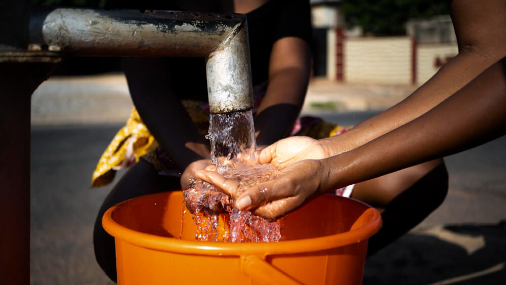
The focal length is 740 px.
The distance from the orange plastic bucket at pixel 201,262 to the rusty metal pipe at pixel 157,42 is 28.4 centimeters.
In camera coordinates, the orange plastic bucket at pixel 201,262 has a depth of 91.6 centimeters.
The longest measurement of the rusty metal pipe at pixel 157,42 is around 28.9 centimeters.
In reality, the rusty metal pipe at pixel 157,42 is 5.8 centimeters wide.
